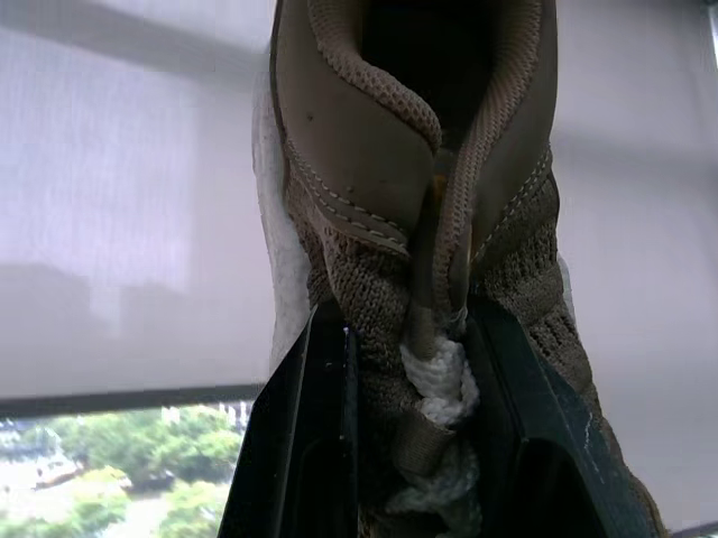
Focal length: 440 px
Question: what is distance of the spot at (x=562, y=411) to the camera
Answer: 6.4 cm

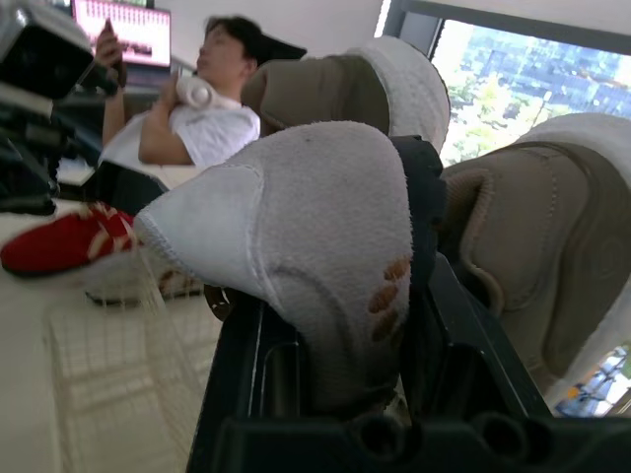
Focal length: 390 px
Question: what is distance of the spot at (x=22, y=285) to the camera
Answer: 44.3 cm

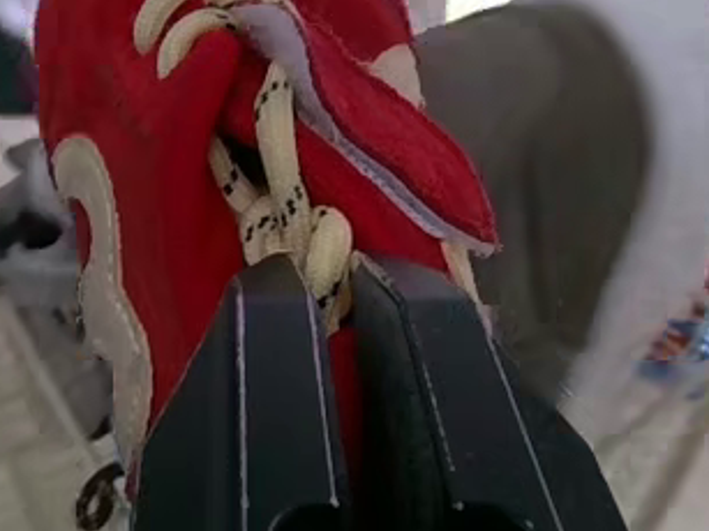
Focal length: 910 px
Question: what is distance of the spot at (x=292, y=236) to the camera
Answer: 10.4 cm

